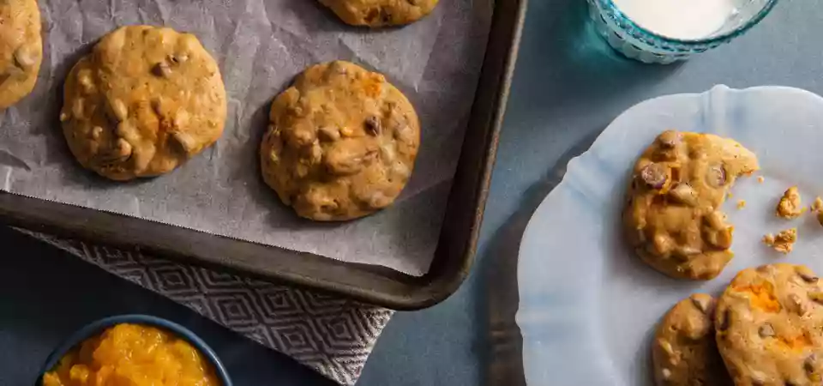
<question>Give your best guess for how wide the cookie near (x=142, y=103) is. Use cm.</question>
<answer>7.0 centimetres</answer>
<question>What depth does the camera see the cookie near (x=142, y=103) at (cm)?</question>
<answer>50.7 centimetres</answer>
